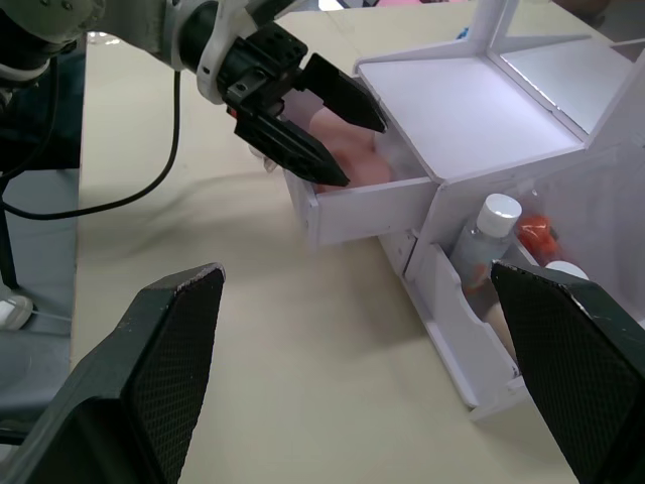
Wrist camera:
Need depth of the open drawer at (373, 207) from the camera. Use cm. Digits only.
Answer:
25.8
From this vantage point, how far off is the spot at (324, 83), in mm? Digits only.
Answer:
292
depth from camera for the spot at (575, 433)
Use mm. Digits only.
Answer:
71
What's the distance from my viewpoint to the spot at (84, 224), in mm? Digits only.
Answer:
363
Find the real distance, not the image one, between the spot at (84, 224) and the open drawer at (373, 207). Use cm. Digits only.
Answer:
27.4
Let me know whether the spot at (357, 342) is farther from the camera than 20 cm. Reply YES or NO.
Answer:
YES
